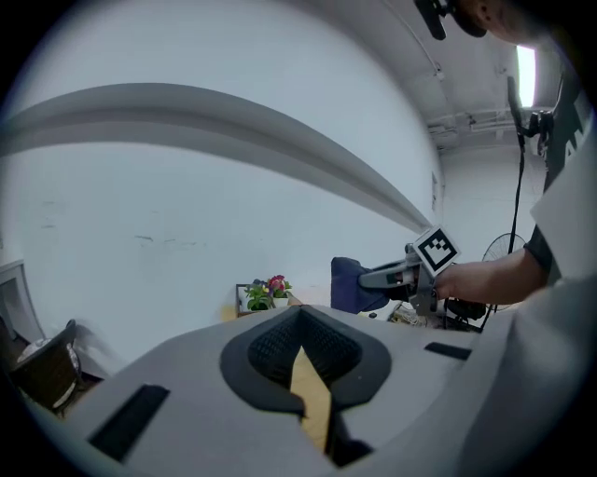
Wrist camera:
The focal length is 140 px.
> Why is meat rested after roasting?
So it keeps its juices when cut
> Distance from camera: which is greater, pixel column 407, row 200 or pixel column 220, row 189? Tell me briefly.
Pixel column 407, row 200.
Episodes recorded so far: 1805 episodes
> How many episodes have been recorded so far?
So far, 1805 episodes have been recorded.
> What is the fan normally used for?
Moving air to cool people or a room
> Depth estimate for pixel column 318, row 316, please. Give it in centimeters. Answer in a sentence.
That's 8.9 centimetres.
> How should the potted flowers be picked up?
Gently by the pot, keeping it upright
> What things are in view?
Potted plants, flowers, a gripper, dark blue cloth, a fan, a white wall
